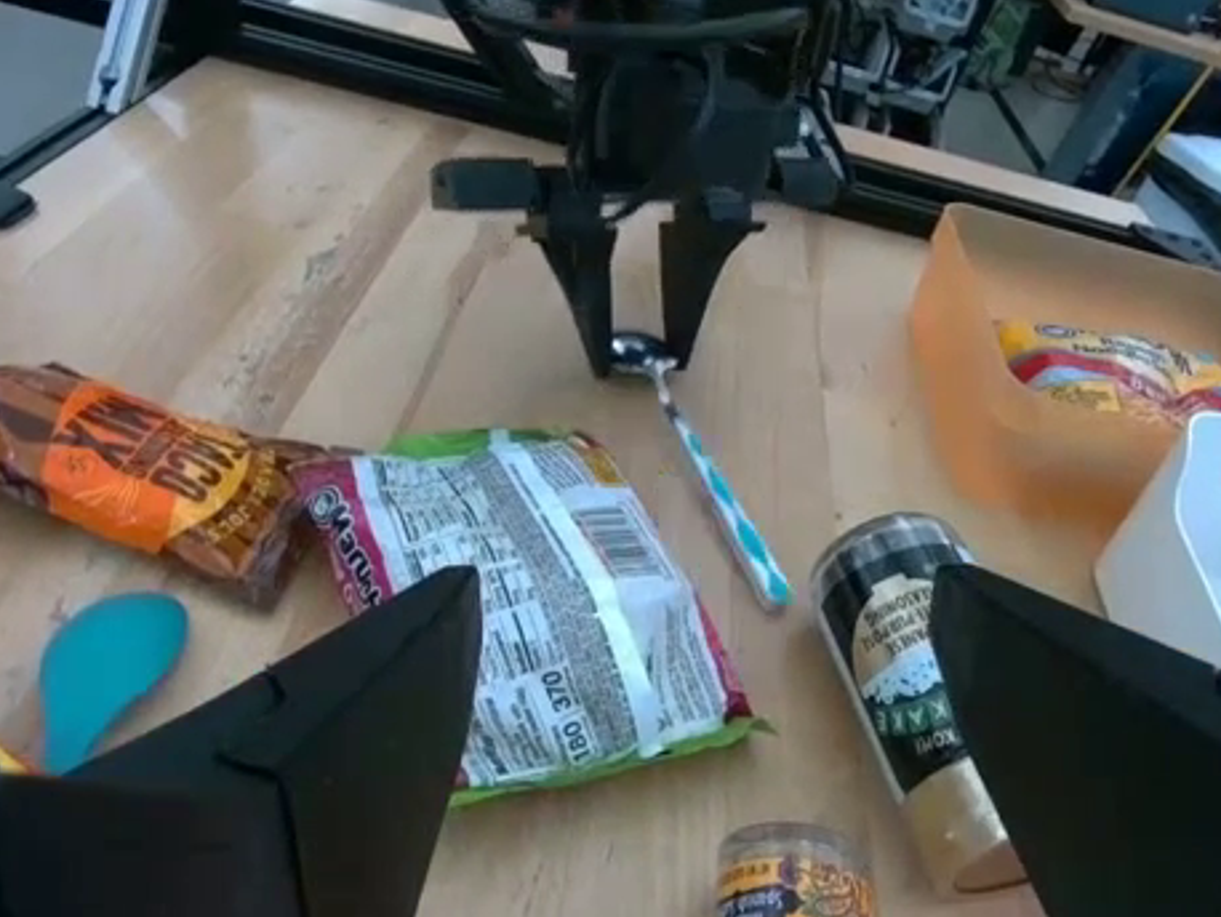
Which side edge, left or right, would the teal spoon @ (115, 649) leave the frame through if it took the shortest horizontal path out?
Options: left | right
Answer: left
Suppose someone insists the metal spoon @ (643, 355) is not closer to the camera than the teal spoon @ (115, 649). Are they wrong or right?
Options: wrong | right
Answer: right
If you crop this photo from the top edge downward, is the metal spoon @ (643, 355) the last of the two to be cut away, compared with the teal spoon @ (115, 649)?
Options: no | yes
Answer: no
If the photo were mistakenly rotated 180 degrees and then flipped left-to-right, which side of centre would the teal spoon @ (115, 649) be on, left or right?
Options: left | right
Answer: left
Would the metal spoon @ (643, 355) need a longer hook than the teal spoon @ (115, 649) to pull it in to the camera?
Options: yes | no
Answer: yes
